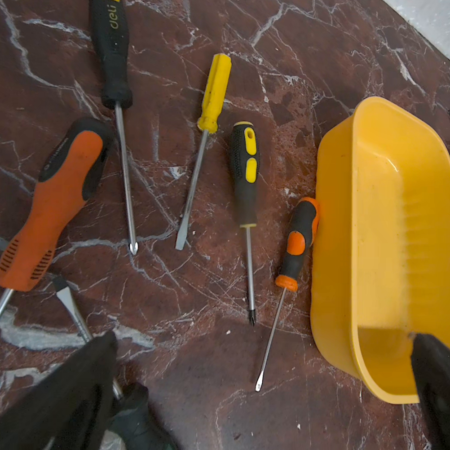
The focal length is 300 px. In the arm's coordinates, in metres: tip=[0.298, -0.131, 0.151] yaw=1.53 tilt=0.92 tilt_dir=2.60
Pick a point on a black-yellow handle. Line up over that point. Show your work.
Black-yellow handle: pixel (243, 137)
Going straight down, the gripper lands at: (151, 312)
Gap right in the picture ≈ 0.055 m
Gap up in the picture ≈ 0.126 m
Picture right, in the arm's axes = (cos(yaw), sin(yaw)) = (cos(1.53), sin(1.53)) = (0.041, 0.999)
Picture up, in the arm's axes = (-sin(yaw), cos(yaw)) = (-0.999, 0.041)
Move = gap right × picture right + gap up × picture up = 0.055 × (0.041, 0.999) + 0.126 × (-0.999, 0.041) = (-0.124, 0.060) m
New position = tip + move = (0.298, -0.131) + (-0.124, 0.060) = (0.174, -0.071) m
Length of the move = √((-0.124)² + 0.060²) = 0.138 m
Lined up already (within 0.02 m)? 0.138 ≥ 0.02, so no
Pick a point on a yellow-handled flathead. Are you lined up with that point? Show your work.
Yellow-handled flathead: pixel (219, 72)
Going straight down, the gripper lands at: (151, 312)
Gap right in the picture ≈ 0.033 m
Gap up in the picture ≈ 0.180 m
Picture right, in the arm's axes = (cos(yaw), sin(yaw)) = (cos(1.53), sin(1.53)) = (0.041, 0.999)
Picture up, in the arm's axes = (-sin(yaw), cos(yaw)) = (-0.999, 0.041)
Move = gap right × picture right + gap up × picture up = 0.033 × (0.041, 0.999) + 0.180 × (-0.999, 0.041) = (-0.178, 0.040) m
New position = tip + move = (0.298, -0.131) + (-0.178, 0.040) = (0.120, -0.091) m
Length of the move = √((-0.178)² + 0.040²) = 0.182 m
Lined up (within 0.02 m)? 0.182 ≥ 0.02, so no
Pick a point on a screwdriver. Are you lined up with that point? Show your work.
Screwdriver: pixel (70, 174)
Going straight down, the gripper lands at: (151, 312)
Gap right in the picture ≈ -0.061 m
Gap up in the picture ≈ 0.075 m
Picture right, in the arm's axes = (cos(yaw), sin(yaw)) = (cos(1.53), sin(1.53)) = (0.041, 0.999)
Picture up, in the arm's axes = (-sin(yaw), cos(yaw)) = (-0.999, 0.041)
Move = gap right × picture right + gap up × picture up = -0.061 × (0.041, 0.999) + 0.075 × (-0.999, 0.041) = (-0.077, -0.058) m
New position = tip + move = (0.298, -0.131) + (-0.077, -0.058) = (0.221, -0.189) m
Length of the move = √((-0.077)² + (-0.058)²) = 0.096 m
Lined up (within 0.02 m)? 0.096 ≥ 0.02, so no
